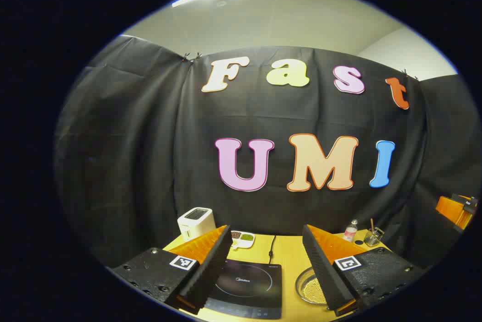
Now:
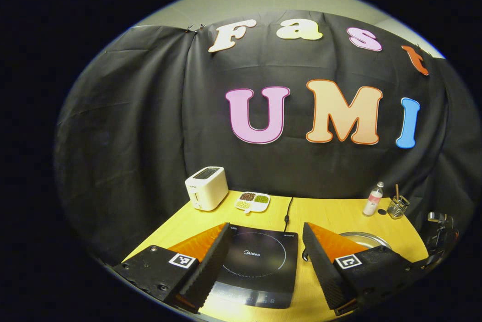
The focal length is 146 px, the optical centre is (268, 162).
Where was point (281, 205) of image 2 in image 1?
[265, 242]
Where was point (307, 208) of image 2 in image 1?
[289, 246]
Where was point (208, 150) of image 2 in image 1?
[197, 194]
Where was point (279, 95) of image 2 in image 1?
[264, 148]
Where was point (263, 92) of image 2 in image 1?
[250, 144]
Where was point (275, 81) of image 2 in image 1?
[261, 132]
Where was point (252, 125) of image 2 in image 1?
[238, 174]
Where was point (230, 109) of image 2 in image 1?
[219, 157]
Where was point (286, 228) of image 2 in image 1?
[270, 261]
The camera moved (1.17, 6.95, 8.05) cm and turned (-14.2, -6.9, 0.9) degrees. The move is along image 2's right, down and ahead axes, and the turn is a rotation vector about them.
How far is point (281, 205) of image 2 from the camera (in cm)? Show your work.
In image 1: (265, 242)
Lens distortion: too large to triangulate
Estimated depth ≈ 63.5 cm
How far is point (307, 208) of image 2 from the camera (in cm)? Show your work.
In image 1: (289, 246)
Lens distortion: too large to triangulate
Estimated depth ≈ 61.3 cm
